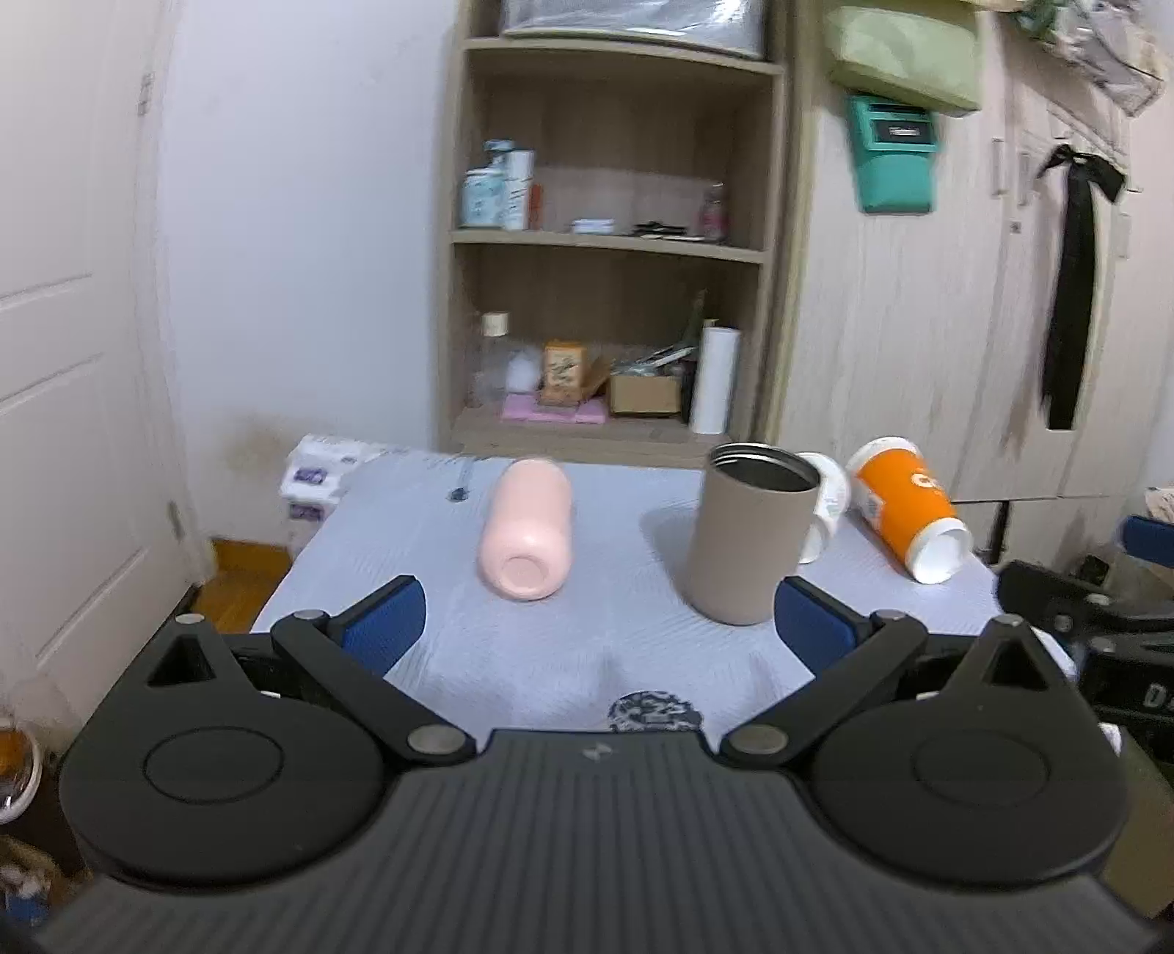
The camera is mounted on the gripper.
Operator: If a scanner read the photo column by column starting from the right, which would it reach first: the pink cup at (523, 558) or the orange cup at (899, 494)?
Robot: the orange cup
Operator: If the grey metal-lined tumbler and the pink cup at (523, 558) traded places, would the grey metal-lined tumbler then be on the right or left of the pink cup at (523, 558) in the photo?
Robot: left
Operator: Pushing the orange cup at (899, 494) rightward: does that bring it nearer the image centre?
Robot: no
